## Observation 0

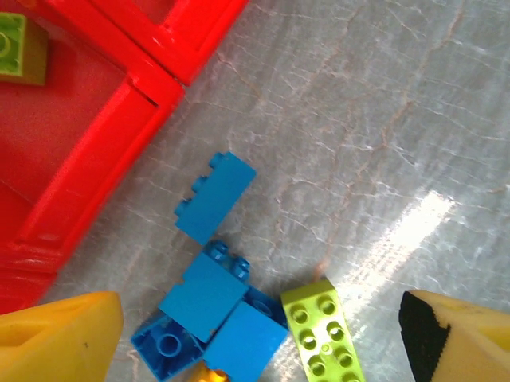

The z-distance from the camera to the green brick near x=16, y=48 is 17 cm.
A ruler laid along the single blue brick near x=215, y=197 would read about 5 cm.
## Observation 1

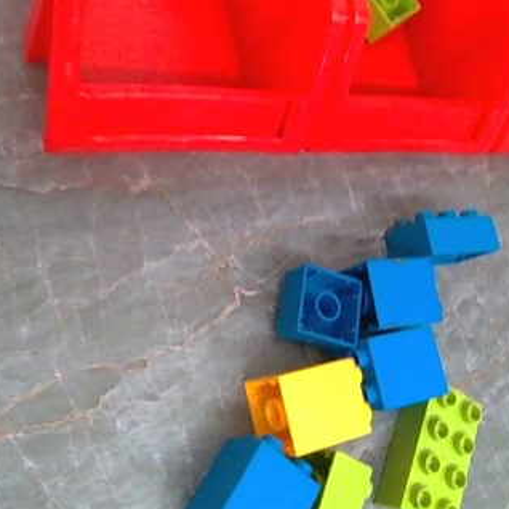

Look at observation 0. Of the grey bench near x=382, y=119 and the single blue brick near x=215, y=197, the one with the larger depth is the grey bench.
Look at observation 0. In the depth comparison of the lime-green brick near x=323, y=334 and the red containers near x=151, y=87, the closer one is the red containers.
